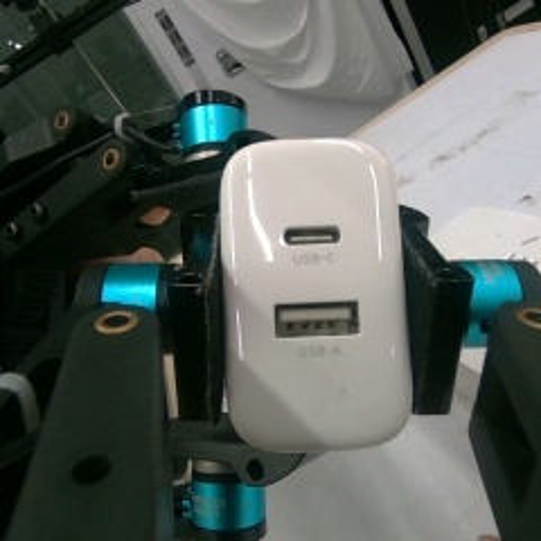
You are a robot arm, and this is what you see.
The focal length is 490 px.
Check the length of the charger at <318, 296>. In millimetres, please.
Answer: 53 mm
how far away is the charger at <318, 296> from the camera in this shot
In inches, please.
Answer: 3.3 in
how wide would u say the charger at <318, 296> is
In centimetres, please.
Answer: 3.1 cm
